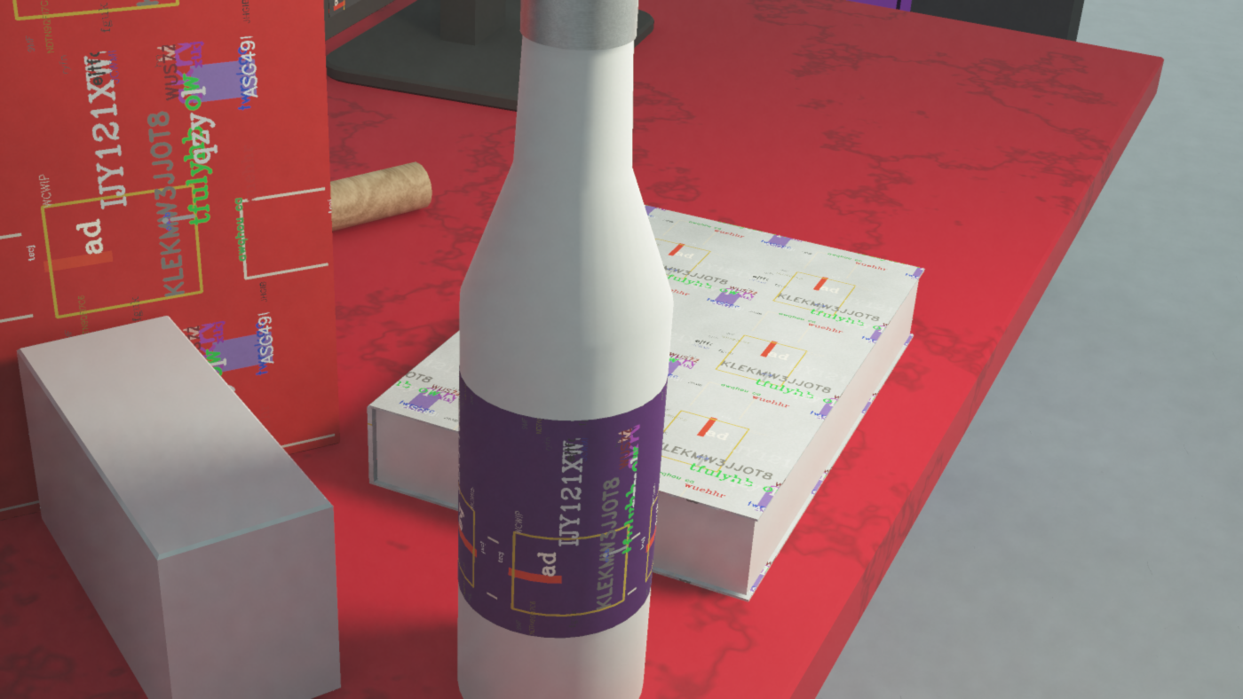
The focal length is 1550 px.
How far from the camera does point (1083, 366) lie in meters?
2.237

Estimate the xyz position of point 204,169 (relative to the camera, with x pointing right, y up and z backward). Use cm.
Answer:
(-14.4, 6.2, -53.7)

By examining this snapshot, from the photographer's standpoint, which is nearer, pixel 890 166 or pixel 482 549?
pixel 482 549

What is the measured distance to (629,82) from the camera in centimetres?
40.1

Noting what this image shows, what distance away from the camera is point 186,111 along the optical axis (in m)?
0.524

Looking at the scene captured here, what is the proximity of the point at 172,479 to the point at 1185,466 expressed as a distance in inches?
70.05

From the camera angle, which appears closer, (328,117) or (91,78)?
(91,78)

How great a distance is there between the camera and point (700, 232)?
0.729m

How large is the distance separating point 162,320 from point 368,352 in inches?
5.63

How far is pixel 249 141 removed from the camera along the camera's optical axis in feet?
1.773

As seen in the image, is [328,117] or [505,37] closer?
[328,117]

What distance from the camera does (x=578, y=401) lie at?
419 mm

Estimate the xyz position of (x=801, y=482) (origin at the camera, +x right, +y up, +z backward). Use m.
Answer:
(0.067, -0.050, -0.582)

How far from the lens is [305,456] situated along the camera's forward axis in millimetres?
607

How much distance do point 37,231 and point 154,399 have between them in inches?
2.85

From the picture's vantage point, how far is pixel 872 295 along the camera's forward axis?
680 millimetres

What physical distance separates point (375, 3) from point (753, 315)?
0.330 metres

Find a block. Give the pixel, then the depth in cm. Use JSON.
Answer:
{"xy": [182, 517], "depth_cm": 44.7}
